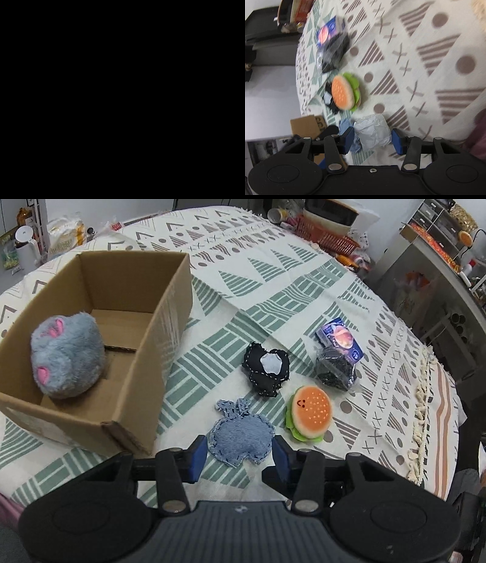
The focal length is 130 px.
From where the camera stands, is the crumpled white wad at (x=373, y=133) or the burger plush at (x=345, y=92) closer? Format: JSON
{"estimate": "crumpled white wad"}

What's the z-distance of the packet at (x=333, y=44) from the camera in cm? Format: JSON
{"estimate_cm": 18.0}

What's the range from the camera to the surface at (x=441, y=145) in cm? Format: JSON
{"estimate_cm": 7.5}

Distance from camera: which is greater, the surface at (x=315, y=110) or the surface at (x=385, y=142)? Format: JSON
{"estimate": "surface at (x=315, y=110)"}

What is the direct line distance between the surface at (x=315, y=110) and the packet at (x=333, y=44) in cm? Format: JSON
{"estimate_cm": 25.8}

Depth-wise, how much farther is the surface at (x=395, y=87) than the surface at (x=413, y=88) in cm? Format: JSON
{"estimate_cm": 2.0}

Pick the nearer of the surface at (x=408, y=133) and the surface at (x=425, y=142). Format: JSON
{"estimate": "surface at (x=425, y=142)"}

